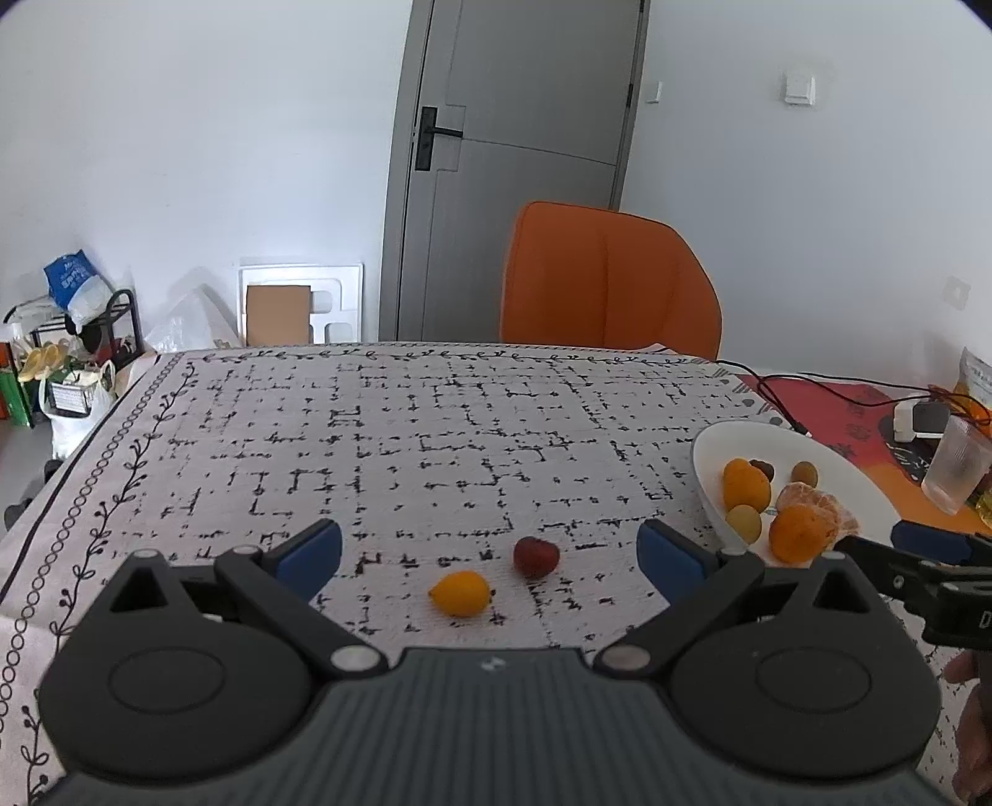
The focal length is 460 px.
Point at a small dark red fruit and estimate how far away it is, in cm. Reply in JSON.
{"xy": [535, 557], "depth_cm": 24.0}
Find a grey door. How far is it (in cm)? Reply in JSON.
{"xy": [515, 155], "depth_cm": 150.1}
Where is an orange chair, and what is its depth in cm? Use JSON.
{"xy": [611, 279], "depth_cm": 82.9}
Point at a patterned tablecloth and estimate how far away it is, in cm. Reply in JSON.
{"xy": [310, 472], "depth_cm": 29.4}
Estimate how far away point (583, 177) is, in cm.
159.8
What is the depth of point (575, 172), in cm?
158.2
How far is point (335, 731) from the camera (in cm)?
4.3
